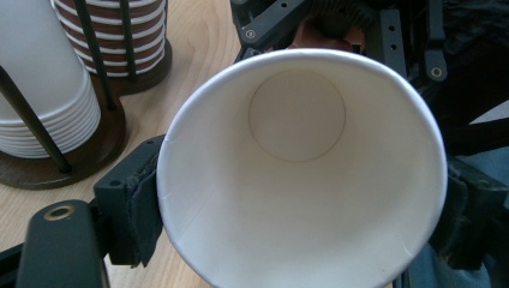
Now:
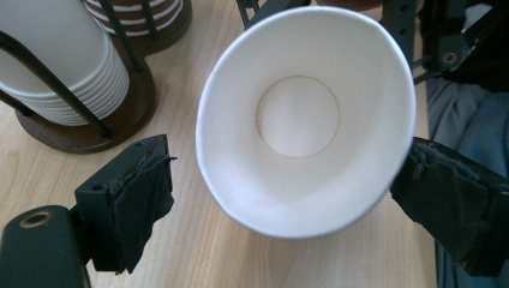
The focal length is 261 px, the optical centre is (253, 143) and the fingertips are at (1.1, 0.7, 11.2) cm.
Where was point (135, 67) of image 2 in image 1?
[108, 105]
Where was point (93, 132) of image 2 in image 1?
[50, 167]
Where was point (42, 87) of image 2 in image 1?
[9, 113]
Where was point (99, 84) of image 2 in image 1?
[70, 117]
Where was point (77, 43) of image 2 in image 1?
[56, 75]
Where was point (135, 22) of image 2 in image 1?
[116, 63]
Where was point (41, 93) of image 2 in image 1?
[5, 119]
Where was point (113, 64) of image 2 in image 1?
[88, 99]
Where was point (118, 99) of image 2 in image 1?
[86, 134]
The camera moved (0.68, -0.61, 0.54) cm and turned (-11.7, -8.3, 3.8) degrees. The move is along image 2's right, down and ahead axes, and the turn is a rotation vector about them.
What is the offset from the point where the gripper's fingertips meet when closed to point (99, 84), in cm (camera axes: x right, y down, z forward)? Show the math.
Same point in image 1: (70, 117)
Lens distortion: small
With the camera's turn undone = (70, 117) rotated by (11.7, 8.3, -3.8) degrees = (113, 77)
Parallax in x = 113 − 99 = 14 px
Pixels from centre = 113 − 253 = -140 px
Depth = (focal length × move right − pixels from centre × move ahead) ÷ parallax = (261 × 0.68 − (-140) × 0.54) ÷ 14 = (177.48 − (-75.6)) ÷ 14 = 253.08 ÷ 14 = 18.1 cm
Right of the camera = (x − centre x) × depth ÷ focal length = (99 − 253) × 18.1 ÷ 261 = -10.7 cm
Down from the camera = (y − centre y) × depth ÷ focal length = (84 − 143) × 18.1 ÷ 261 = -4.1 cm
From the fingertips = (right, down, depth) − fingertips = (-10.7, -4.1, 18.1) − (1.1, 0.7, 11.2) = (-11.8, -4.8, 6.9) cm
If I closed now, would that point be between the fingertips? no
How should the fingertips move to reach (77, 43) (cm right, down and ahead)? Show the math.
Same point in image 1: (56, 75)
Lens distortion: small
With the camera's turn undone = (56, 75) rotated by (11.7, 8.3, -3.8) degrees = (94, 36)
Parallax in x = 94 − 77 = 17 px
Pixels from centre = 94 − 253 = -159 px
Depth = (focal length × move right − pixels from centre × move ahead) ÷ parallax = (261 × 0.68 − (-159) × 0.54) ÷ 17 = (177.48 − (-85.86)) ÷ 17 = 263.34 ÷ 17 = 15.5 cm
Right of the camera ≈ -10.6 cm
Down from the camera ≈ -6.0 cm
From the fingertips = (right, down, depth) − fingertips = (-10.6, -6.0, 15.5) − (1.1, 0.7, 11.2) = (-11.7, -6.7, 4.3) cm
If I closed now, would that point be between the fingertips? no
